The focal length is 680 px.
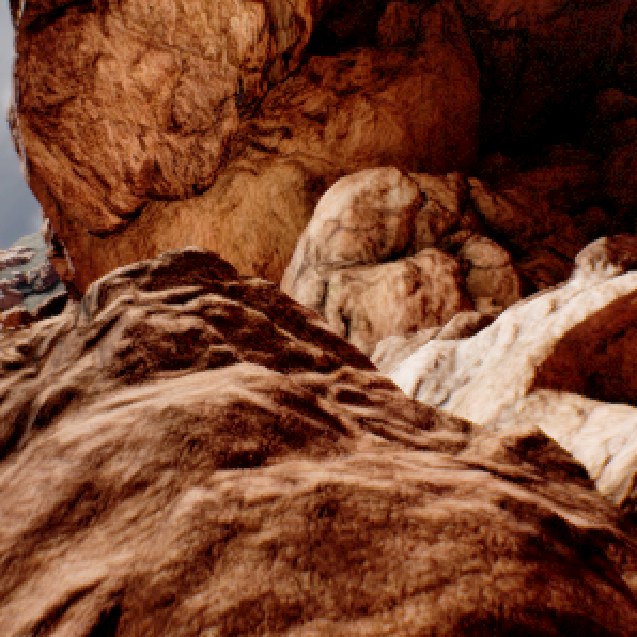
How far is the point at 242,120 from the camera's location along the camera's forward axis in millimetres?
31328

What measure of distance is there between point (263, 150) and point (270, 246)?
465cm

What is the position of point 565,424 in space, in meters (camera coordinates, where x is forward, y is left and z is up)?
(11.75, -3.90, -1.60)

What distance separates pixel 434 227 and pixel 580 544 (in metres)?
20.2

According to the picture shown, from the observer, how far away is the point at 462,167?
38.2 meters

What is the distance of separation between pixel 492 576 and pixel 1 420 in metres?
8.39

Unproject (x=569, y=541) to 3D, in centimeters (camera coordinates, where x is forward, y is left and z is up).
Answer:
(750, -247, -217)

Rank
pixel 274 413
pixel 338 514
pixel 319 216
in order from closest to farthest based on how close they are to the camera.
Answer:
pixel 338 514 → pixel 274 413 → pixel 319 216

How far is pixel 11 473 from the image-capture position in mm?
9123

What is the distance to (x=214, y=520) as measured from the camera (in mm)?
7375

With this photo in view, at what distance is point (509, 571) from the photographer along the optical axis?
6.89m

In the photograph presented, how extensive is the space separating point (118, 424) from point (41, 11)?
2543cm

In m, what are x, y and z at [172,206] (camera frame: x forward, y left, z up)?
(31.38, 6.99, 5.42)

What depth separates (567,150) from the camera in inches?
1541

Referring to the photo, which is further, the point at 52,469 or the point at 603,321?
the point at 603,321

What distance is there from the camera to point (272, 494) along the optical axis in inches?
305

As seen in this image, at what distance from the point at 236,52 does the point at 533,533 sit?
24.3 m

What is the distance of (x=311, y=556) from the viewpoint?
6939mm

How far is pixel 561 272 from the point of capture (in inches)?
1171

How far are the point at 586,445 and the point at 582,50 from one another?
31.6 meters

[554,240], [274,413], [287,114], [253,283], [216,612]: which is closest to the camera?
[216,612]

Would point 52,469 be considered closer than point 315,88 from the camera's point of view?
Yes

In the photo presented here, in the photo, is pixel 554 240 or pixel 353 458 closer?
pixel 353 458
